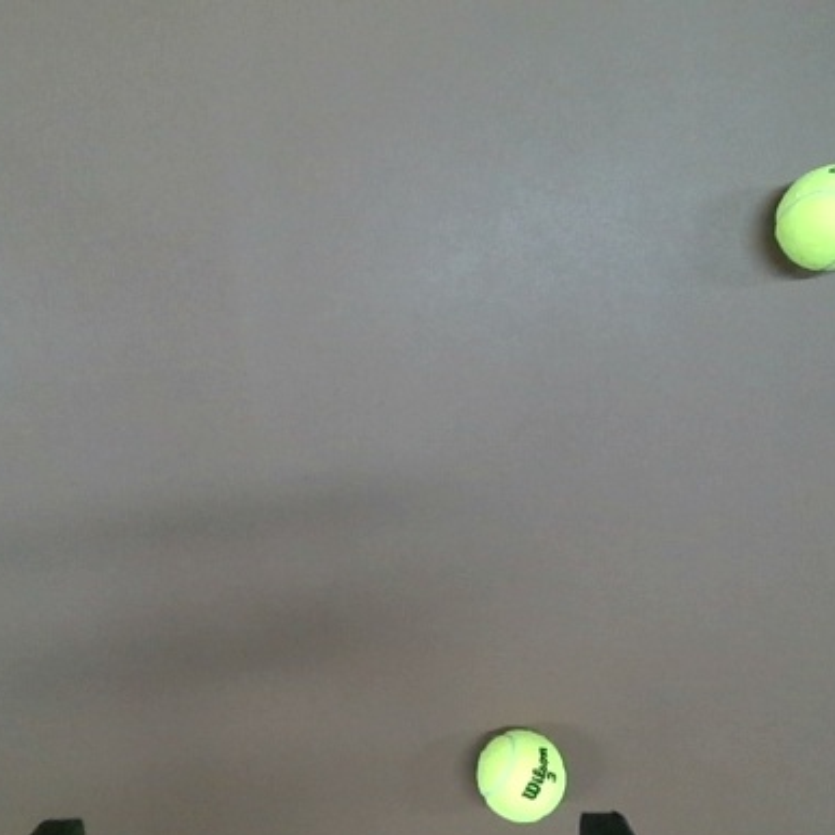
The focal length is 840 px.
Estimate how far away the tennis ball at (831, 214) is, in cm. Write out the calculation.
Physical size ≈ 6.6 cm
Opposite edges: (831, 165), (831, 269)
Size in pixels = 269 - 165 = 104 px
Depth = focal length * physical size / size in pixels = 840 * 6.6 / 104 = 53.3 cm
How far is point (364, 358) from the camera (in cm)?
61.6
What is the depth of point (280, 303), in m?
0.609
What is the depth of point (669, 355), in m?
0.609
